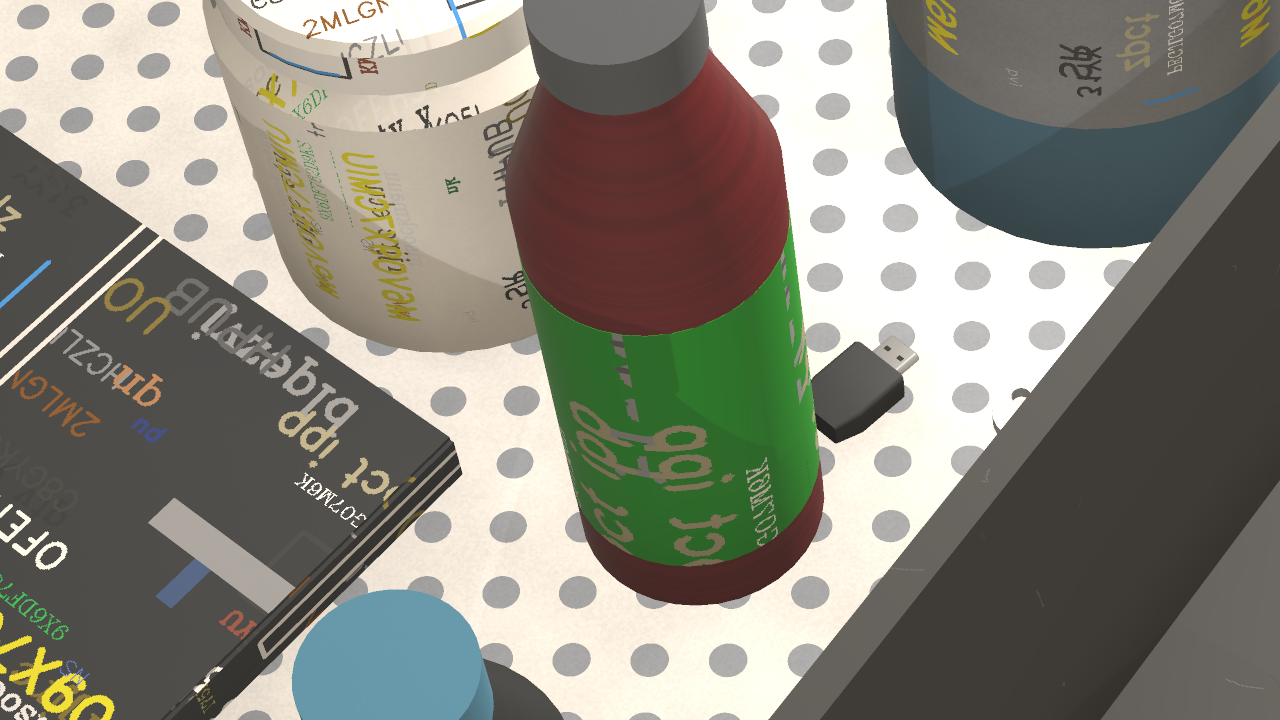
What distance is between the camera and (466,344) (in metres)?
0.710

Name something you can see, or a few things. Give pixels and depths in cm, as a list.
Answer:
- plug (860, 387): 69.4 cm

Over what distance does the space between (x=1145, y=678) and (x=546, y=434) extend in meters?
0.135

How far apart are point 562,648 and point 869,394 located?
0.268 ft

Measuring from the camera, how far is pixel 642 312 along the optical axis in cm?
59.6

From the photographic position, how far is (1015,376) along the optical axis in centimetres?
70.0

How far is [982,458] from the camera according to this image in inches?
21.51

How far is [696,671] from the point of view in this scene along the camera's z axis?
0.668 m

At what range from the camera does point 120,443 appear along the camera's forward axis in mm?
700

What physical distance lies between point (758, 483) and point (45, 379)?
0.528ft

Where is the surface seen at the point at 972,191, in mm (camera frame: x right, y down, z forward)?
(70, -36, 718)

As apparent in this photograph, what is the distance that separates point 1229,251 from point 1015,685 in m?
0.084

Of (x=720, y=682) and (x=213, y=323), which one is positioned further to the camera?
(x=213, y=323)

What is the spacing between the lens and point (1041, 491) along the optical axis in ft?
1.833

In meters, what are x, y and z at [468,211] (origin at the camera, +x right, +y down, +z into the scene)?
(-0.034, -0.029, 0.675)

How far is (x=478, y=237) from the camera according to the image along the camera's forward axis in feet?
2.238

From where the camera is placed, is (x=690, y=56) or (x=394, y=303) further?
(x=394, y=303)
